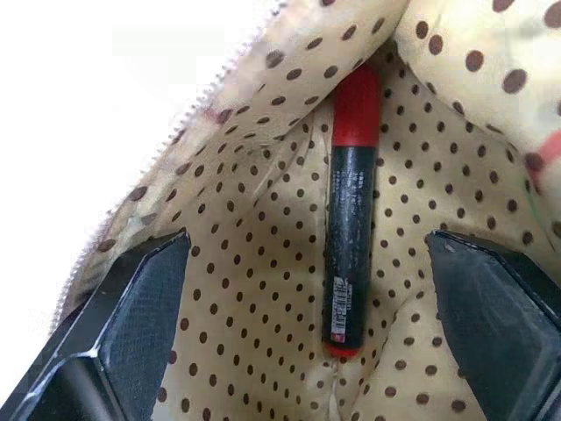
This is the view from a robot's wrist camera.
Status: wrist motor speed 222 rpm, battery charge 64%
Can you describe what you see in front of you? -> A dark marker with a red cap is lying on cream fabric covered in dark brown spots. The fabric looks like the inside of a bag or pouch, with an edge running along the upper left. Two dark gripper fingers are visible on either side of the marker.
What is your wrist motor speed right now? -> My wrist motor speed is 222 rpm.
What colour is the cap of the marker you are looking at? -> Red
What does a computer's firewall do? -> A firewall monitors network traffic and blocks connections that its rules don't allow.
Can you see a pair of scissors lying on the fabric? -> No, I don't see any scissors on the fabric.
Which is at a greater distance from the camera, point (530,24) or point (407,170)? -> Point (407,170).
